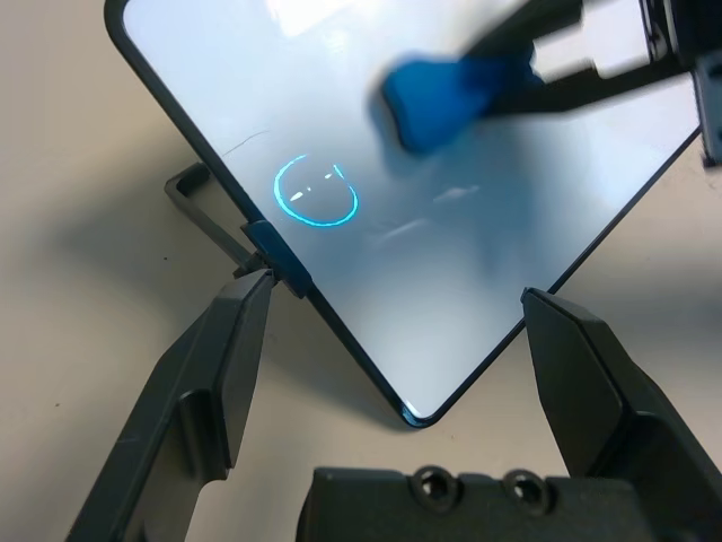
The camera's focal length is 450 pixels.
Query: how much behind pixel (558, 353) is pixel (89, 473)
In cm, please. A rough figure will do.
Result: about 7 centimetres
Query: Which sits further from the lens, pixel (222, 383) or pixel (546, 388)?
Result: pixel (546, 388)
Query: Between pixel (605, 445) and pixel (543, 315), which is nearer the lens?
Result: pixel (605, 445)
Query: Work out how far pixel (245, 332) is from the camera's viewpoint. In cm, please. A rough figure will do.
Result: about 10 centimetres
